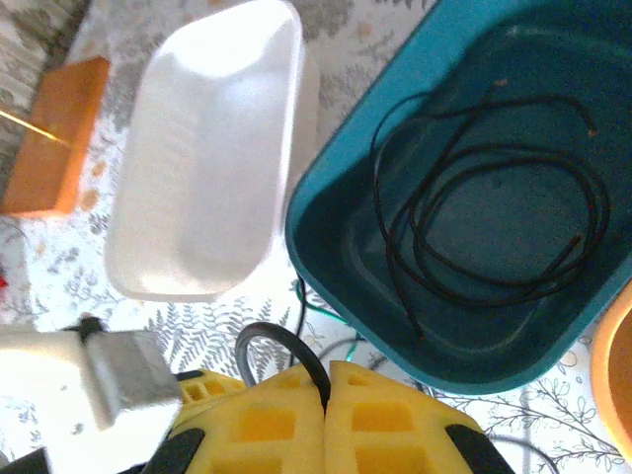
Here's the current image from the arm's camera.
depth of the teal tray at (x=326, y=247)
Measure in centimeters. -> about 26.2 cm
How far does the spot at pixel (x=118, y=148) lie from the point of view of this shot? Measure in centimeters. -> about 44.5 cm
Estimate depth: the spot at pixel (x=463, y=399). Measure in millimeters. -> about 228 mm
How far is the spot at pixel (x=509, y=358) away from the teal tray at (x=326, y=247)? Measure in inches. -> about 5.0 in
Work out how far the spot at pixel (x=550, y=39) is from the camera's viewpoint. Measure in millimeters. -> about 256 mm
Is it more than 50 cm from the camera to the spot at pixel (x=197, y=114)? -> nope
